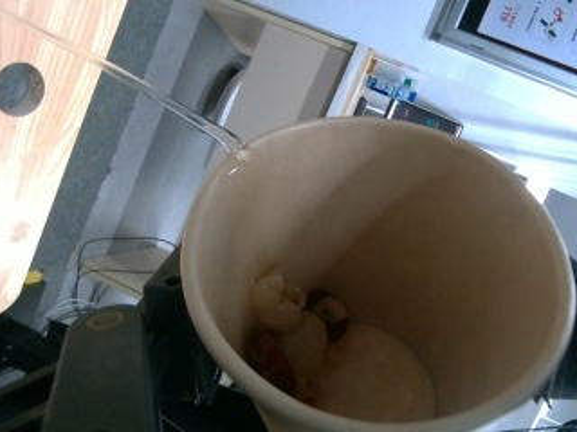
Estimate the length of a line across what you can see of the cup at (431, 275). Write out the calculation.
Actual size ≈ 6.8 cm
Edge pixels: (183, 275), (570, 275)
Size in the image = 570 − 183 = 387 px
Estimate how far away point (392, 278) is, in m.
0.135
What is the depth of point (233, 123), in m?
1.493
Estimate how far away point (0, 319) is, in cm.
131.0
